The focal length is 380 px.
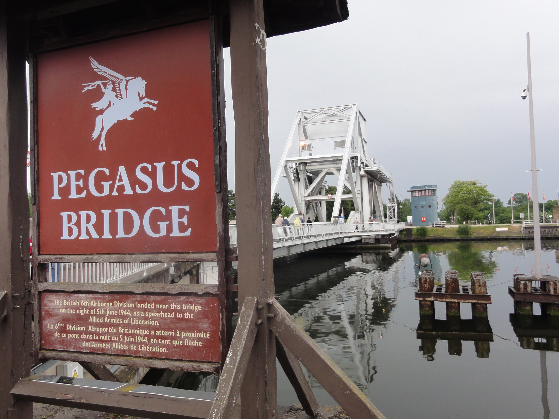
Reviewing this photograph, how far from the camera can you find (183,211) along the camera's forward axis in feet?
7.55

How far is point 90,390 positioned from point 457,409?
21.9 feet

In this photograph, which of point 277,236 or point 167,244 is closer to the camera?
point 167,244

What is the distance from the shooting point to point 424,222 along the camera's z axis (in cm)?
6742

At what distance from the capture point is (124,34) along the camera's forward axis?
2452mm

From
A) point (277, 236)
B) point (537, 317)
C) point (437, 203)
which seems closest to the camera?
point (537, 317)

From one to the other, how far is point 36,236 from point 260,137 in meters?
1.73

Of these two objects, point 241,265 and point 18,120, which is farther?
point 18,120

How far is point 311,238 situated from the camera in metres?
21.0

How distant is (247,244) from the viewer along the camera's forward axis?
6.74 feet

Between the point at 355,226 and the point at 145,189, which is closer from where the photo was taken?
the point at 145,189

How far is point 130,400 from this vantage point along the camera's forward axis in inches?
86.8

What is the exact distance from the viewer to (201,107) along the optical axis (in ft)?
7.51

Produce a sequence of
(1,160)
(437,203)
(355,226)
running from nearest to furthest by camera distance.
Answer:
(1,160), (355,226), (437,203)

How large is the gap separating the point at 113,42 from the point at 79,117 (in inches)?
21.7

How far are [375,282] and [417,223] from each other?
52.3m

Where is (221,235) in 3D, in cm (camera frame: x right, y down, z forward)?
(-34, 15, 221)

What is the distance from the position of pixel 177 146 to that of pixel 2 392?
1.97 m

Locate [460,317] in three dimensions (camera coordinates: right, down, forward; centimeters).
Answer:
(546, 328, 1150)

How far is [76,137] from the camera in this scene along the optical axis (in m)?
2.57

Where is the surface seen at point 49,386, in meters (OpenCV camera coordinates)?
(-1.45, 1.12, 2.40)

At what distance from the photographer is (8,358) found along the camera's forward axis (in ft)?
8.03

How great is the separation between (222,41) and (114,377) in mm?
3089
